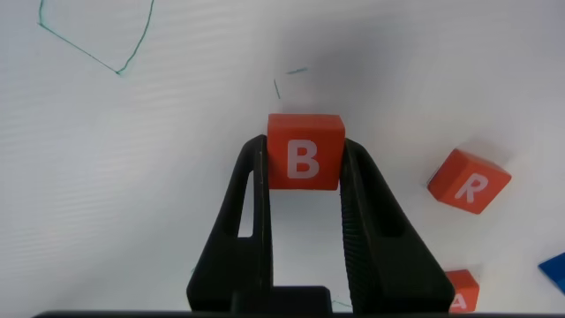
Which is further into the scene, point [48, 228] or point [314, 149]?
point [48, 228]
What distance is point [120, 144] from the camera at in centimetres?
16.3 cm
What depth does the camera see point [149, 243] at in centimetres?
19.8 cm
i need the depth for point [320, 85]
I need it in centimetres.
14.8 cm
